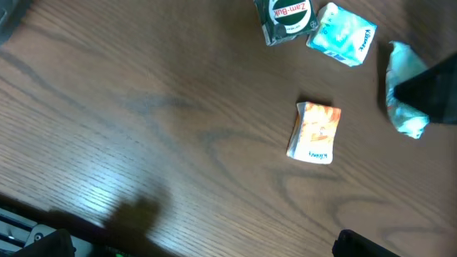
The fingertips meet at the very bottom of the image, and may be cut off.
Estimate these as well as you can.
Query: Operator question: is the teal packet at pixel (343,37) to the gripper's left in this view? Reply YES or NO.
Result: NO
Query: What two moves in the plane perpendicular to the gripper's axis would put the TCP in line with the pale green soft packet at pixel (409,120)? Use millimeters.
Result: In the end effector's frame, pointing the fingers straight at the pale green soft packet at pixel (409,120) calls for a shift of 253 millimeters to the right and 38 millimeters down.
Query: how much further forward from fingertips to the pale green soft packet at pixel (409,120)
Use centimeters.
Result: The pale green soft packet at pixel (409,120) is 23.8 centimeters ahead.
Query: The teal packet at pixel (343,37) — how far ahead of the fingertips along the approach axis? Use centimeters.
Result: 29.6 centimeters in the pointing direction.
